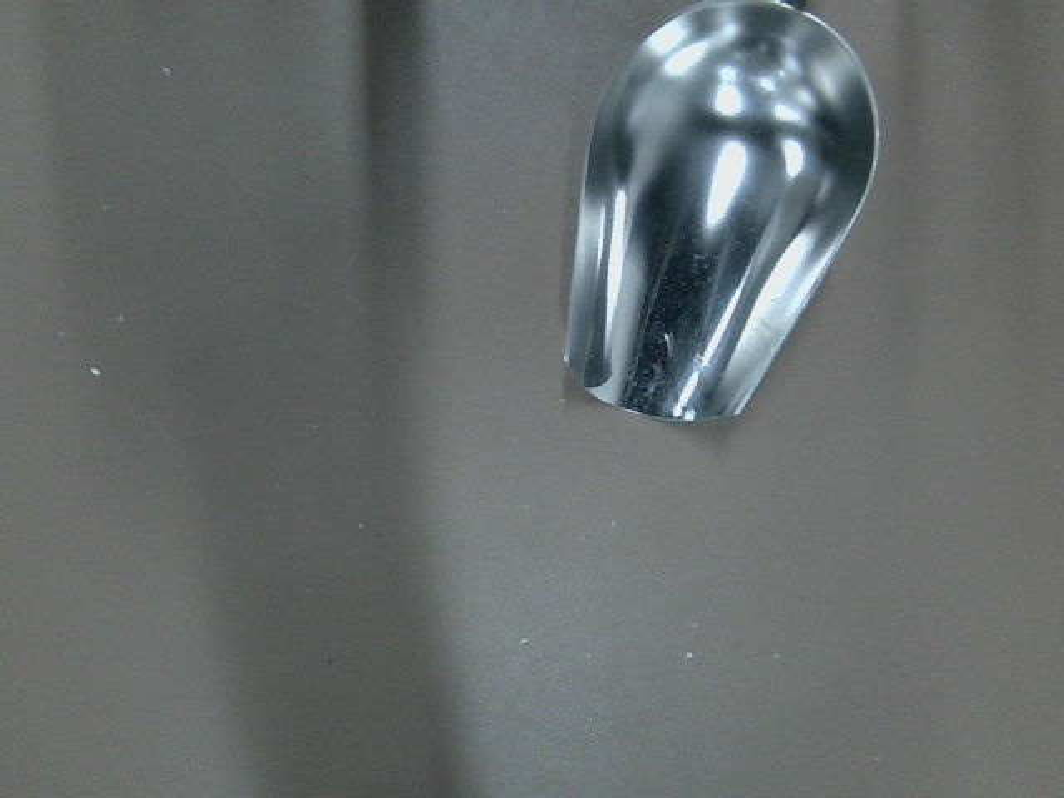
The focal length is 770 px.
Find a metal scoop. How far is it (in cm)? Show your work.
Location: (724, 218)
Endpoints: (583, 171), (839, 244)
Size in the image = √((839 - 583)² + (244 - 171)²) = 266 px
Real size ≈ 9.6 cm
Distance from the camera = focal length × real size / size in the image = 770 × 9.6 / 266 = 27.8 cm
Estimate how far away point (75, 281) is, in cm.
29.9
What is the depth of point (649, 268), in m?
0.284
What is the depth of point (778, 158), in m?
0.273
